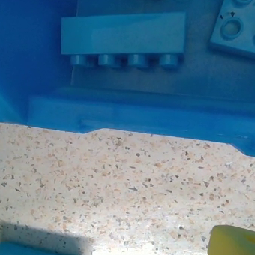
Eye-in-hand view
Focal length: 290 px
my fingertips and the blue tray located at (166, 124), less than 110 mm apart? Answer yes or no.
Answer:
Yes
